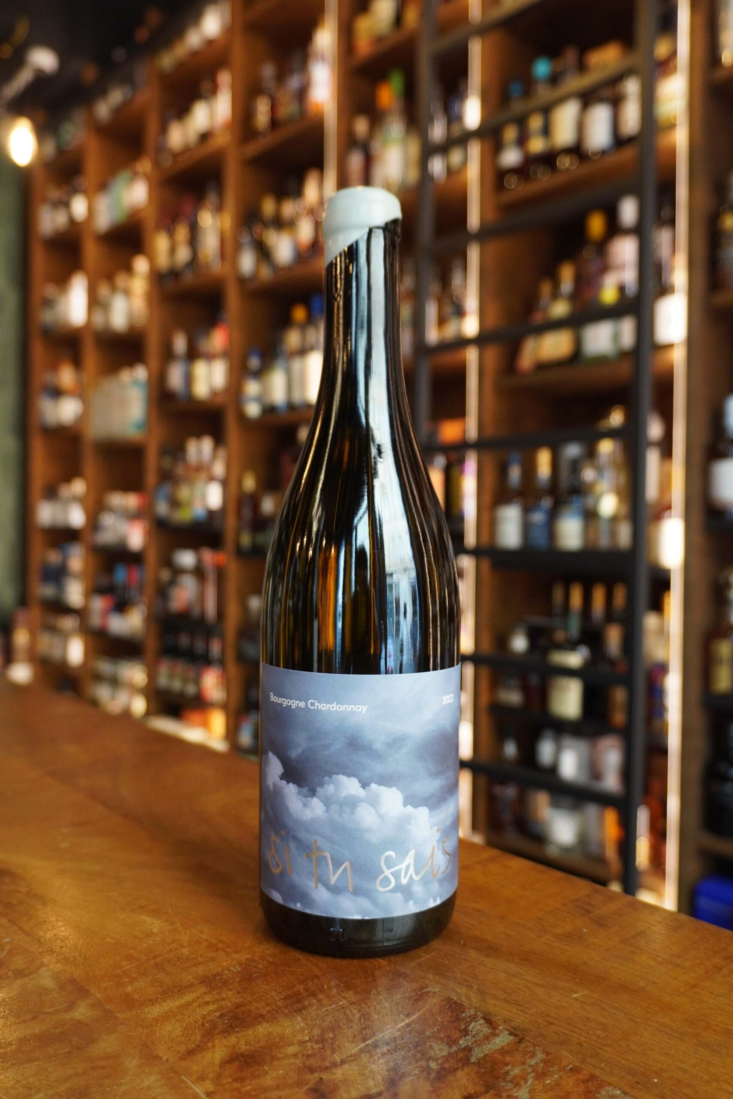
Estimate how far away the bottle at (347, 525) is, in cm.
35.5
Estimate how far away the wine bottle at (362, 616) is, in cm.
35.5
